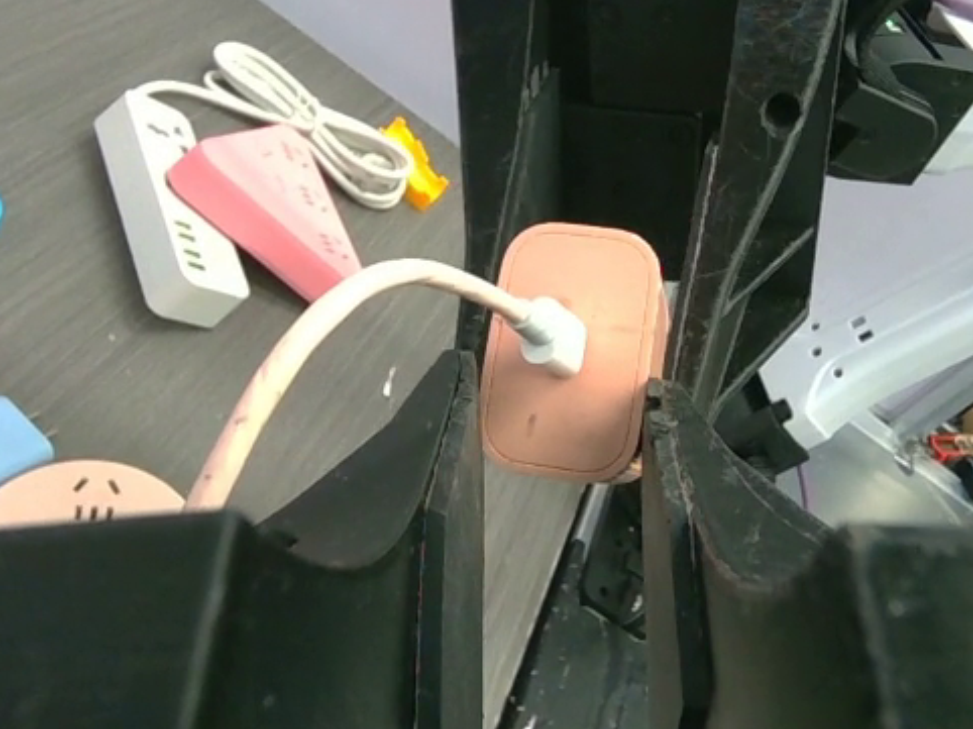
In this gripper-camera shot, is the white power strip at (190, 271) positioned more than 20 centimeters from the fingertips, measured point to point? yes
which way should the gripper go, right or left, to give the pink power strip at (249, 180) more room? right
